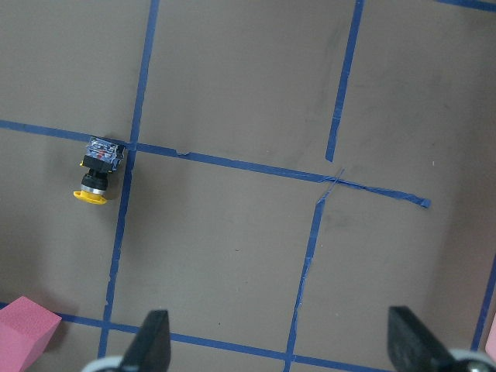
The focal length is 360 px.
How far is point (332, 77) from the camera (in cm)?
43.8
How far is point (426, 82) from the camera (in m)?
0.437
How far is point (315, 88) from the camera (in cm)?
43.9
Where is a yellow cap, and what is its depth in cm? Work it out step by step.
Position in the image: (91, 198)
Endpoints: (74, 194), (106, 201)
Size in pixels = √((106 − 74)² + (201 − 194)²) = 33 px
Physical size ≈ 3.7 cm
Distance = focal length × physical size / size in pixels = 360 × 3.7 / 33 = 40.4 cm
